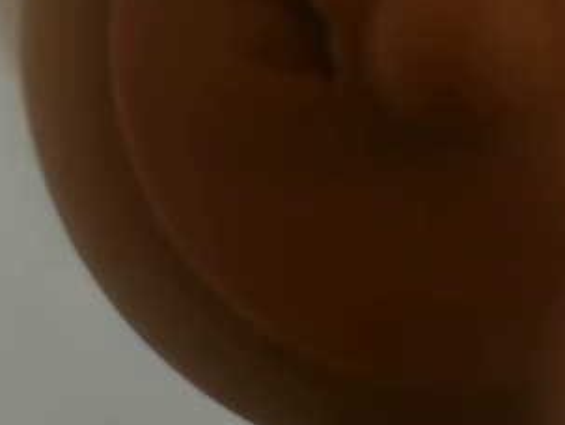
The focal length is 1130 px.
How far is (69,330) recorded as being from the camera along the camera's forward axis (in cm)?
24.8

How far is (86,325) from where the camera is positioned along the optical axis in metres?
0.247

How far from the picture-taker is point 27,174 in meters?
0.245

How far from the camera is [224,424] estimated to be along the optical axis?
0.807 feet

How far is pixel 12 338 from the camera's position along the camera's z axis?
25.0 centimetres

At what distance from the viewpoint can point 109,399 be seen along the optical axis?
0.249 metres

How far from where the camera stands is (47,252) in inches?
9.69

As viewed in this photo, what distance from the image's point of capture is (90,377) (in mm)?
249
